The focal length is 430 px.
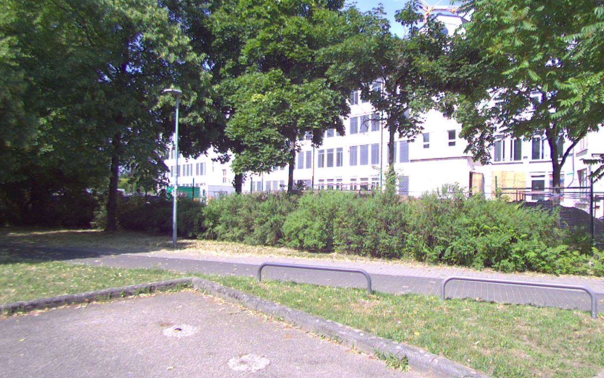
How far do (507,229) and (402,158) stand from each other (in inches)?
1684

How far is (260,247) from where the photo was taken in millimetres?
12647

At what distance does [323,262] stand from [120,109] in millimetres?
8831

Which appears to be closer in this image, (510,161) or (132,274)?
(132,274)

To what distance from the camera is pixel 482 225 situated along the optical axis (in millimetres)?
9683

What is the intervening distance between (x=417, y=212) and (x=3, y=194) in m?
20.6

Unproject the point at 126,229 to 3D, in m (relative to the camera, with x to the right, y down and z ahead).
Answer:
(-7.19, 1.63, 17.98)

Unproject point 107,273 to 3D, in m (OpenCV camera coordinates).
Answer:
(-3.59, 1.52, 8.12)

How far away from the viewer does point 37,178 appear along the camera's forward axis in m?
20.3

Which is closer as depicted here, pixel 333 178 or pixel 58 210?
pixel 58 210

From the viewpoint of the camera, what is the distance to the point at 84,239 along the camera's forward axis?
14.7 meters

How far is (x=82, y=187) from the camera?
67.0 ft

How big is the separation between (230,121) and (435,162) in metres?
34.3

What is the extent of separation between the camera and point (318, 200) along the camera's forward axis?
11.9 metres

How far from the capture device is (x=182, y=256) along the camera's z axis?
35.6 feet

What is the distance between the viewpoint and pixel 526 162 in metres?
40.0

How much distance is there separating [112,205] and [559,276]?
15.1 m

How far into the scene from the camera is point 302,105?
1287 centimetres

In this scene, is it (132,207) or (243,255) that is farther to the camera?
(132,207)

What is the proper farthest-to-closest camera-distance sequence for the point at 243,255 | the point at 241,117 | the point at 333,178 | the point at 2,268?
the point at 333,178
the point at 241,117
the point at 243,255
the point at 2,268

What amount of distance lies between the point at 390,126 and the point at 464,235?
376 centimetres

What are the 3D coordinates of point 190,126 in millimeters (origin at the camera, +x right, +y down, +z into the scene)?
(-4201, -2279, 16592)

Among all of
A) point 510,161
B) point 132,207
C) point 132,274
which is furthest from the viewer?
point 510,161
